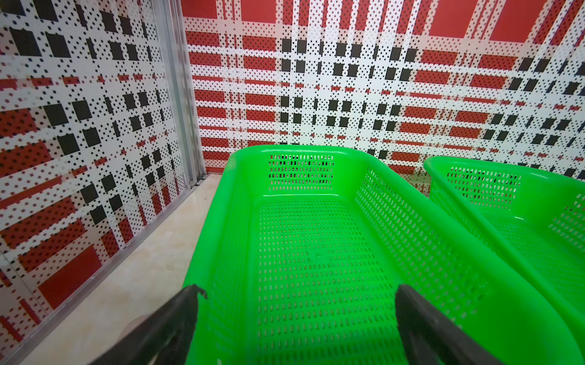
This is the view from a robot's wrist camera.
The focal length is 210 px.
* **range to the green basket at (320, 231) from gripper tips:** 25.1 centimeters
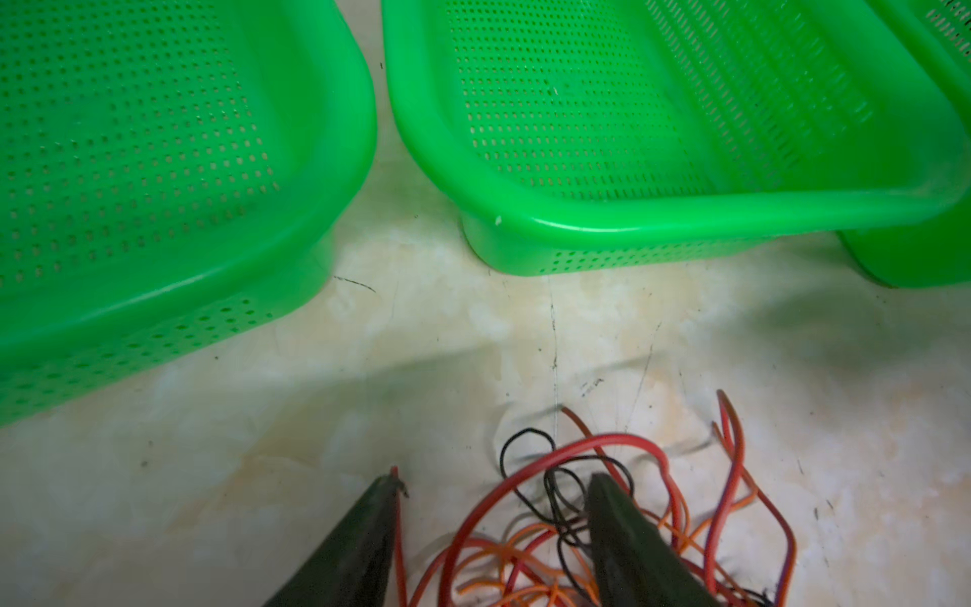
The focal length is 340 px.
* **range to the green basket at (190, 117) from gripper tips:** 26.8 centimeters
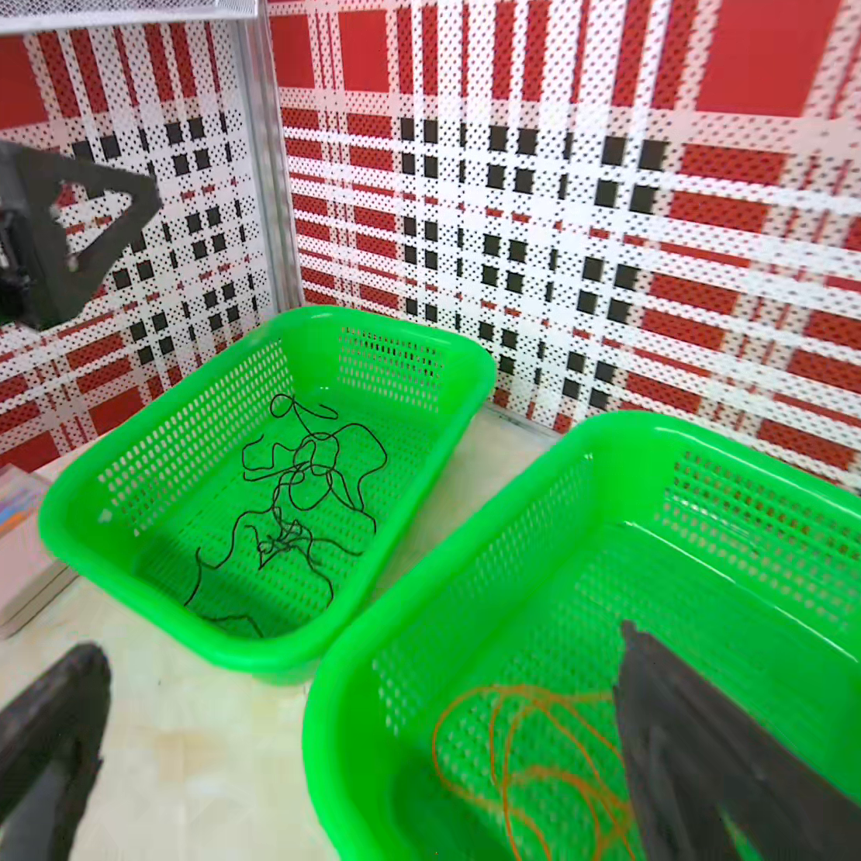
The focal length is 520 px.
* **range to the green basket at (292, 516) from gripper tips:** 40.4 centimeters
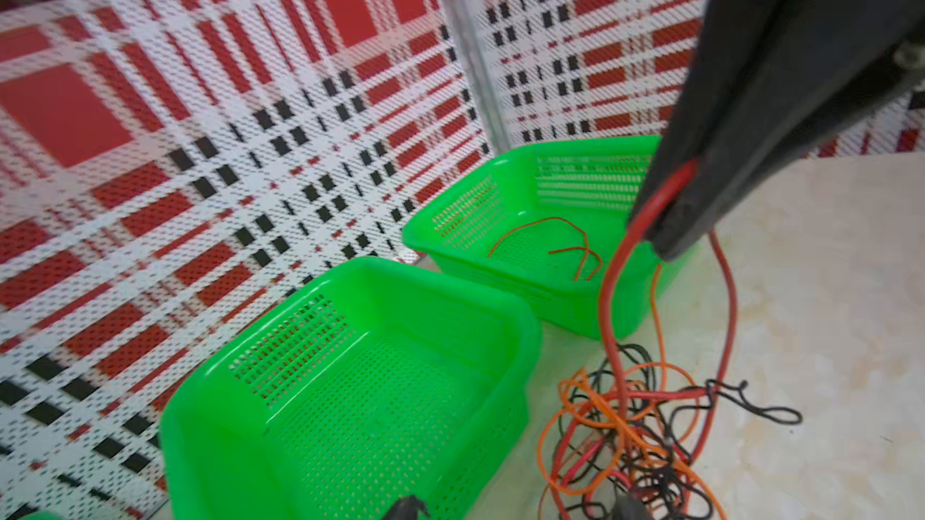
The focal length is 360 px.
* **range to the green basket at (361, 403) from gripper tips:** 37.3 centimeters
